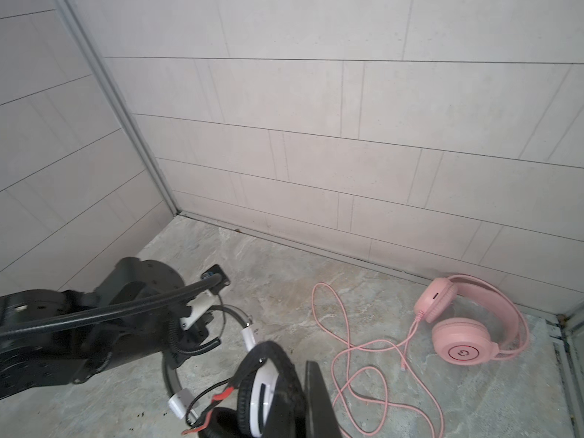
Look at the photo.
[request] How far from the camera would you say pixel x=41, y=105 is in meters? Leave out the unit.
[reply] 0.617
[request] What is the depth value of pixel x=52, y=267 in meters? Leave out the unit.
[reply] 0.677
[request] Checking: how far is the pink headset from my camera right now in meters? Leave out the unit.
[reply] 0.443
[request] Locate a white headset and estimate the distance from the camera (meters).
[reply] not in frame
